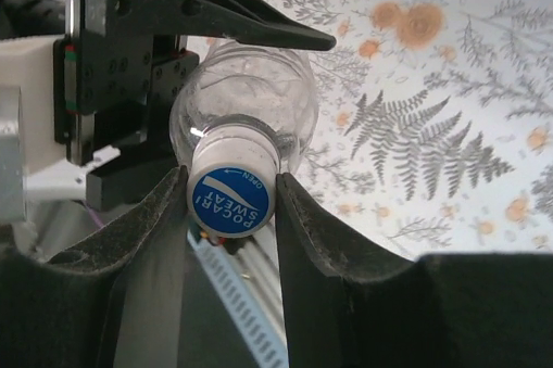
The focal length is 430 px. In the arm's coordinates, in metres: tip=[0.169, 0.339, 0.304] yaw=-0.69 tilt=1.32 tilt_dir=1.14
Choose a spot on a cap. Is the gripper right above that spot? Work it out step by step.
Cap: pixel (234, 149)
Going straight down, the gripper lands at: (488, 234)
Gap right in the picture ~ 0.007 m, ignoring height (the point only appears left of the landing spot because of the viewpoint)
Gap up in the picture ~ 0.007 m
Picture right, in the arm's axes = (cos(yaw), sin(yaw)) = (cos(-0.69), sin(-0.69)) = (0.771, -0.637)
Picture up, in the arm's axes = (-sin(yaw), cos(yaw)) = (0.637, 0.771)
Move = gap right * picture right + gap up * picture up = 0.007 * (0.771, -0.637) + 0.007 * (0.637, 0.771) = (0.010, 0.001) m
Goal = tip + move = (0.169, 0.339) + (0.010, 0.001) = (0.179, 0.340) m
Length of the move = sqrt(0.010**2 + 0.001**2) = 0.010 m
Lined up (within 0.02 m)? 0.010 < 0.02, so yes
